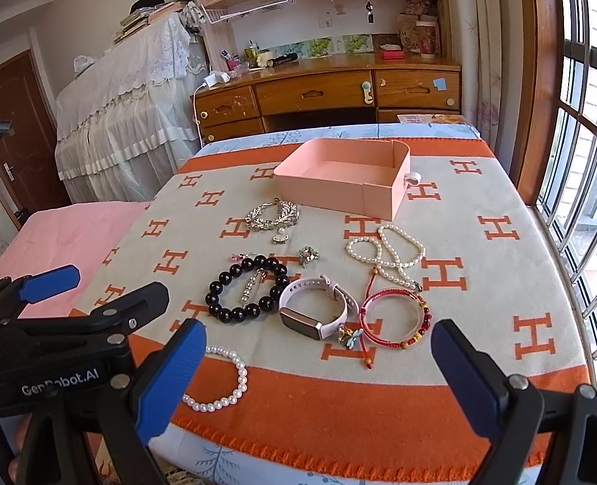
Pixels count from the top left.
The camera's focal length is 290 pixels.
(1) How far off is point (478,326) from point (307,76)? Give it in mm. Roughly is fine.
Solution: around 1076mm
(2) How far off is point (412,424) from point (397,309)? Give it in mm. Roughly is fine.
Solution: around 110mm
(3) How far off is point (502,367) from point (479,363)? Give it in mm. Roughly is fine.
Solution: around 168mm
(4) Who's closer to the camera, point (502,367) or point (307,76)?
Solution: point (502,367)
